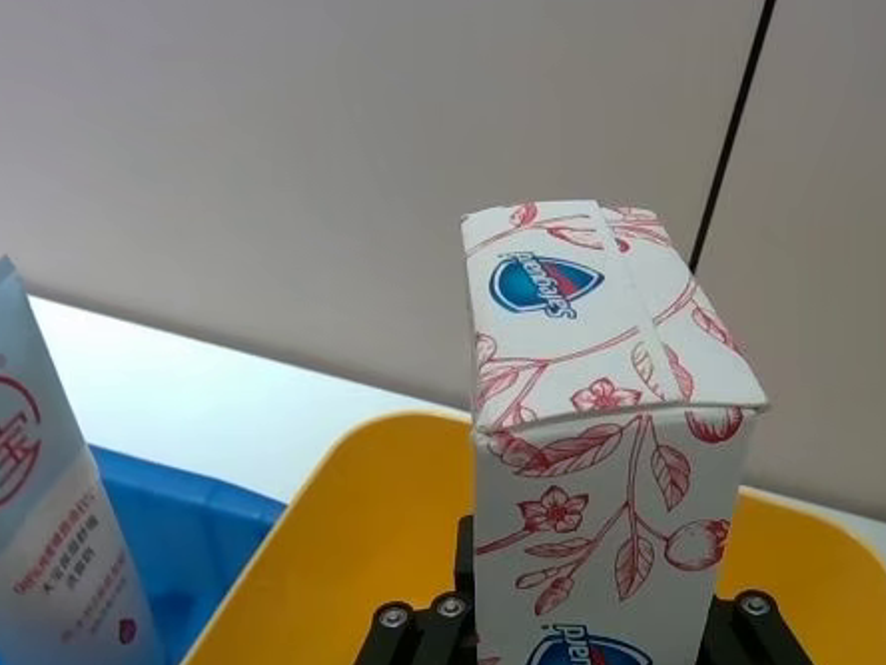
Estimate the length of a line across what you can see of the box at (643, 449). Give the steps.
Actual size ≈ 3.3 cm
Edge pixels: (478, 456), (747, 446)
Size in pixels = √((747 - 478)² + (456 - 446)²) = 269 px
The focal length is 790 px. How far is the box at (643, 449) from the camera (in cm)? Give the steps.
Distance = focal length × actual size / size in pixels = 790 × 3.3 / 269 = 9.7 cm
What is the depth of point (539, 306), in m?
0.115
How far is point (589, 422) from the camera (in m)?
0.092
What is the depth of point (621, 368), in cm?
10.0
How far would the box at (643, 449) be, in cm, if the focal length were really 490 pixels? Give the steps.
Distance = focal length × actual size / size in pixels = 490 × 3.3 / 269 = 6.0 cm
